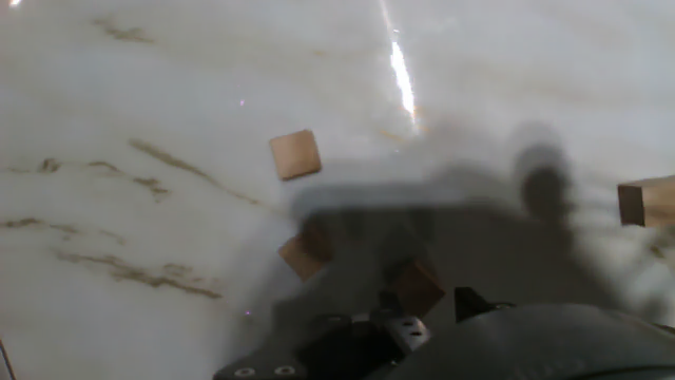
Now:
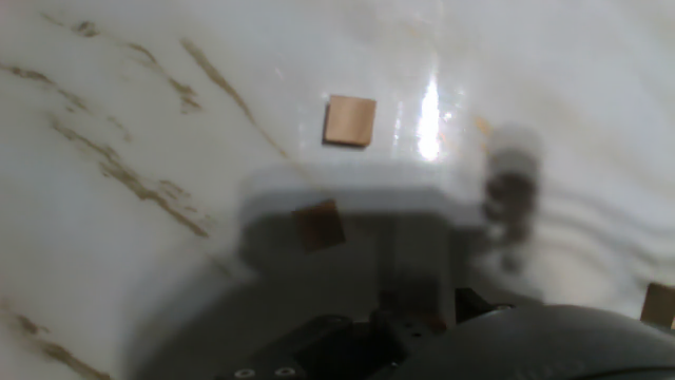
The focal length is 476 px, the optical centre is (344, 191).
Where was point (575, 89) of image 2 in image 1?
[482, 44]
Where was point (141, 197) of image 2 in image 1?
[154, 286]
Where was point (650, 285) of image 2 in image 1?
[619, 188]
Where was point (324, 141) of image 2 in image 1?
[284, 179]
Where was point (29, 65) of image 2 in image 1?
[16, 215]
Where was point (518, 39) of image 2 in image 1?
[414, 21]
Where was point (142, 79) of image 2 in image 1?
[112, 188]
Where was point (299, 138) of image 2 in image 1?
[262, 185]
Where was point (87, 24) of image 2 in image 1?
[47, 162]
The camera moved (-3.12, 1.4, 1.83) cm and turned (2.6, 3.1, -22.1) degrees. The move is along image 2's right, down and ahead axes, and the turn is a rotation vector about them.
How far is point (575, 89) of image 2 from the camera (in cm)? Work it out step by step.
Same point in image 1: (482, 44)
Lens distortion: small
Corrected for the turn = (482, 44) rotated by (-2.6, -3.1, 22.1) degrees = (493, 125)
Parallax in x = 493 − 575 = -82 px
Pixels from centre = 493 − 344 = 149 px
Depth = (focal length × move right − pixels from centre × move ahead) ÷ parallax = (476 × (-3.12) − 149 × 1.83) ÷ (-82) = (-1485.12 − 272.67) ÷ (-82) = -1757.79 ÷ (-82) = 21.4 cm
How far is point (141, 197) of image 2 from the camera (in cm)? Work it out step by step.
Same point in image 1: (154, 286)
Lens distortion: small
Corrected for the turn = (154, 286) rotated by (-2.6, -3.1, 22.1) degrees = (96, 224)
Parallax in x = 96 − 141 = -45 px
Pixels from centre = 96 − 344 = -248 px
Depth = (focal length × move right − pixels from centre × move ahead) ÷ parallax = (476 × (-3.12) − (-248) × 1.83) ÷ (-45) = (-1485.12 − (-453.84)) ÷ (-45) = -1031.28 ÷ (-45) = 22.9 cm
